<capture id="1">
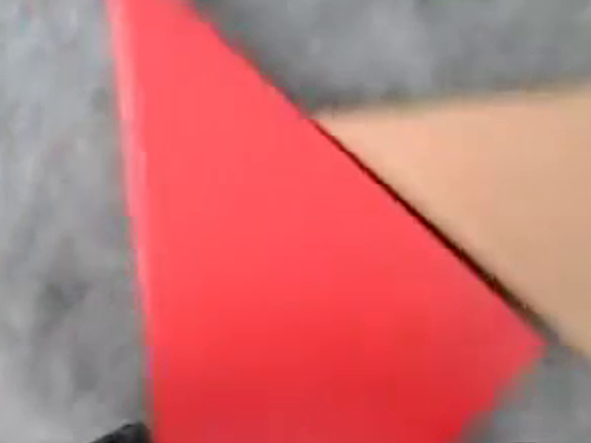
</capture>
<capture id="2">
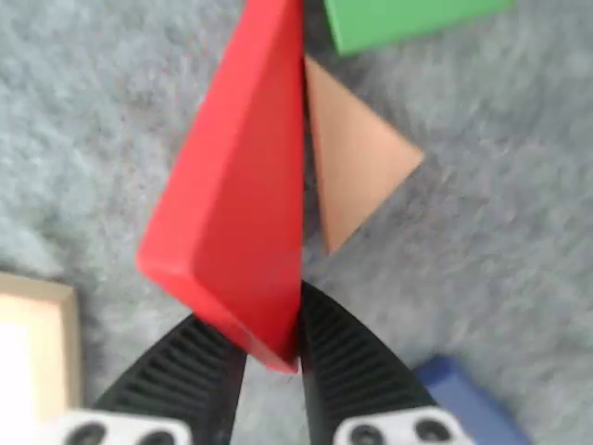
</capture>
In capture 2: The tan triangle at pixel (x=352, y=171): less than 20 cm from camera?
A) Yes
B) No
A) Yes

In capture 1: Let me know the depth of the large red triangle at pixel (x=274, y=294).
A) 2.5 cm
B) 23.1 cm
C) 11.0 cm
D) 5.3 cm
C) 11.0 cm

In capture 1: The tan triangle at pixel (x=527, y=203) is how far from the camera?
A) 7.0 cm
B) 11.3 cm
B) 11.3 cm

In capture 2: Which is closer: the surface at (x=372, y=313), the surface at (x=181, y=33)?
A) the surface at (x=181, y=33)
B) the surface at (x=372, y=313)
A) the surface at (x=181, y=33)

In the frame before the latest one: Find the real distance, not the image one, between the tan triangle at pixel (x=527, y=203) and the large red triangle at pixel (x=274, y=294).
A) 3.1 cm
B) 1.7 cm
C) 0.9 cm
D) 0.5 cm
A) 3.1 cm

